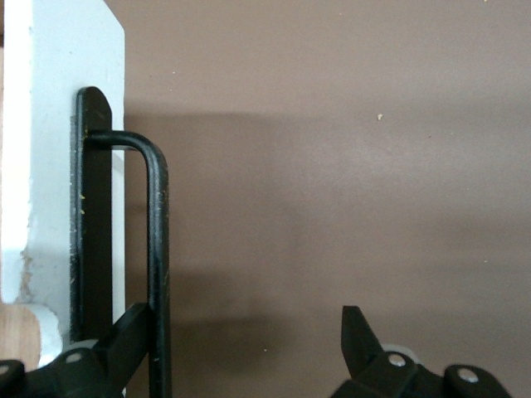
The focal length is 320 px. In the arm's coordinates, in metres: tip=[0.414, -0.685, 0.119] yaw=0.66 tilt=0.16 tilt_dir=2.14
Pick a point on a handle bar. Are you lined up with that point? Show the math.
Handle bar: at (158, 249)
Spot straight below the gripper: (255, 281)
Error right in the picture ≈ -0.039 m
Error up in the picture ≈ 0.040 m
Picture right, in the arm's axes = (cos(yaw), sin(yaw)) = (cos(0.66), sin(0.66)) = (0.790, 0.613)
Picture up, in the arm's axes = (-sin(yaw), cos(yaw)) = (-0.613, 0.790)
Move = error right × picture right + error up × picture up = -0.039 × (0.790, 0.613) + 0.040 × (-0.613, 0.790) = (-0.055, 0.008) m
Target = tip + move = (0.414, -0.685) + (-0.055, 0.008) = (0.359, -0.677) m
Distance to move = √((-0.055)² + 0.008²) = 0.056 m
Lined up (within 0.02 m)? 0.056 ≥ 0.02, so no
